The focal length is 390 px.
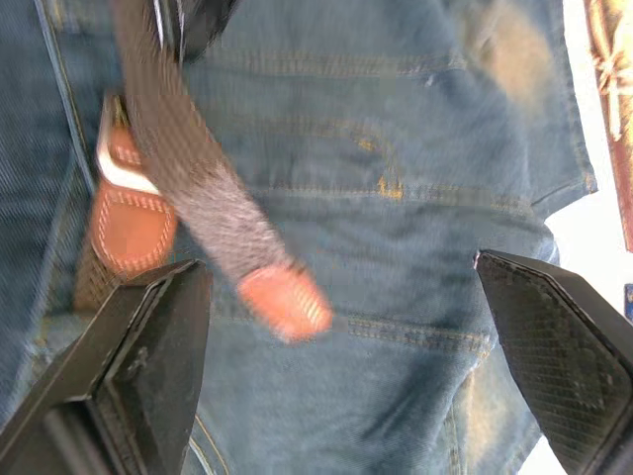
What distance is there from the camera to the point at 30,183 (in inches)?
6.39

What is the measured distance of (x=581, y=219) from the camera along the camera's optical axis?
1.194 feet

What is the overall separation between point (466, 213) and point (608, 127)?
0.776ft

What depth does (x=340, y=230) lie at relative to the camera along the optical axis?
23.0cm

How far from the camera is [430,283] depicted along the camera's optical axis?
0.26m

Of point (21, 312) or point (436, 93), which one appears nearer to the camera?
point (21, 312)

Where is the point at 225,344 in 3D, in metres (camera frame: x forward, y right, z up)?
(0.195, -0.045, -0.055)

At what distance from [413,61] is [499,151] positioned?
4.03 inches

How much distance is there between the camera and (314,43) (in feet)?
0.74

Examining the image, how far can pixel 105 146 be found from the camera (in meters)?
0.15

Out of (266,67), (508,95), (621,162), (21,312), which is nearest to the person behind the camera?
(21,312)

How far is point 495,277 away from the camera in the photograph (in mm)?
95

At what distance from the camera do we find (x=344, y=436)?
0.750 feet

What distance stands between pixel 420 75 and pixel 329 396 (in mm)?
214

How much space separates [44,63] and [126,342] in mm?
167

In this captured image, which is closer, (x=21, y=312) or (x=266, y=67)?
(x=21, y=312)

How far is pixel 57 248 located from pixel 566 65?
417mm

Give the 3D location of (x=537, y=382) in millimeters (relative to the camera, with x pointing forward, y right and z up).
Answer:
(78, 45, -30)

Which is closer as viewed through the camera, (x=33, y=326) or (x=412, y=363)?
(x=33, y=326)

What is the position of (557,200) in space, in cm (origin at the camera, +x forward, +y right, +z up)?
(33.9, 21.4, 3.0)

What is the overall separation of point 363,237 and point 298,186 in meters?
0.05

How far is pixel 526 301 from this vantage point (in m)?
0.08

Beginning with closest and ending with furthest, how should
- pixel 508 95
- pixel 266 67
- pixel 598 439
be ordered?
pixel 598 439 < pixel 266 67 < pixel 508 95
